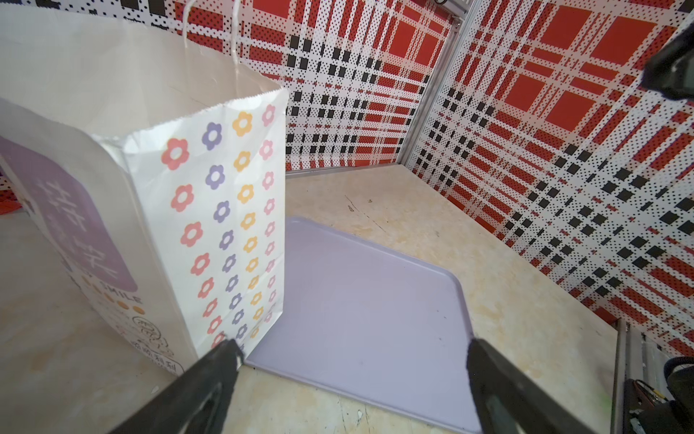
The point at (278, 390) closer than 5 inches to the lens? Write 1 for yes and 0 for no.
0
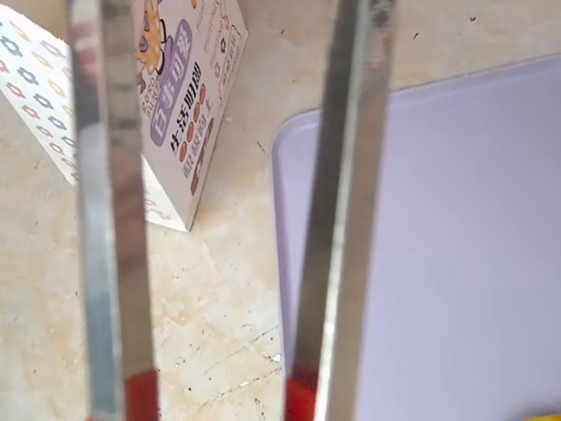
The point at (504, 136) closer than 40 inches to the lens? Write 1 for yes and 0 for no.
1
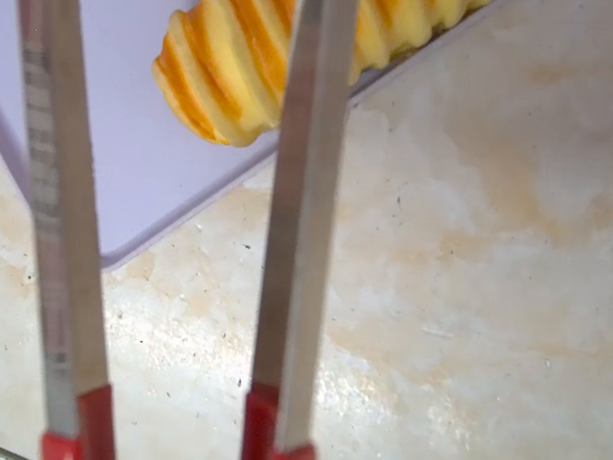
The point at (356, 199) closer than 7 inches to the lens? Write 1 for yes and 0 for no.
0
